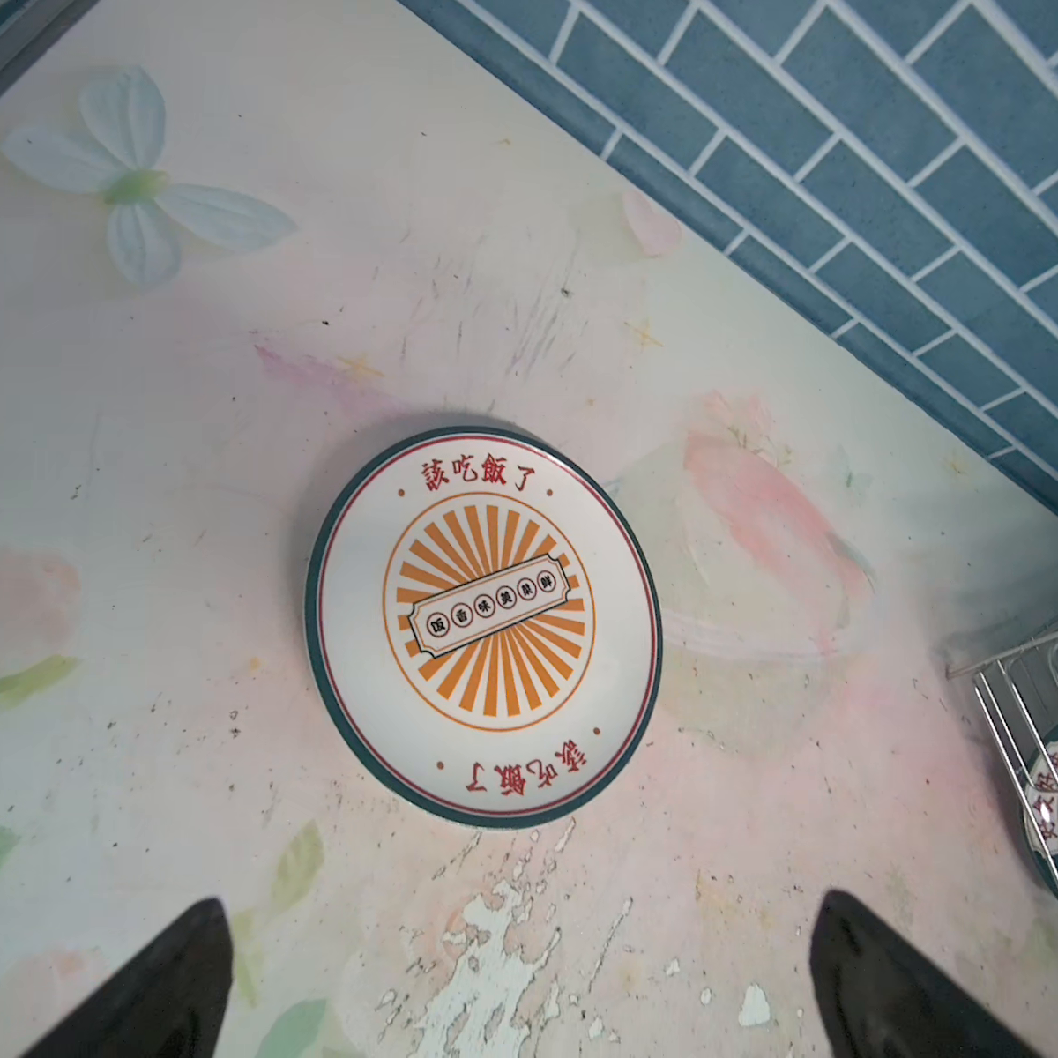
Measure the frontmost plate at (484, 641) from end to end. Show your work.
Physical size ≈ 17.8 cm
Endpoints: (483, 428), (483, 825)
Size in pixels = 825 − 428 = 397 px
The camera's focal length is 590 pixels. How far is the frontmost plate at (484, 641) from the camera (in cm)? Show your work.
Distance from the camera = focal length × physical size / size in pixels = 590 × 17.8 / 397 = 26.5 cm
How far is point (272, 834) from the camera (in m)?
0.237
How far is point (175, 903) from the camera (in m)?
0.218
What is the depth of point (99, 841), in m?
0.214
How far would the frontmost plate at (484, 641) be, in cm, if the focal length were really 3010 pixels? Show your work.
Distance from the camera = focal length × physical size / size in pixels = 3010 × 17.8 / 397 = 135.0 cm
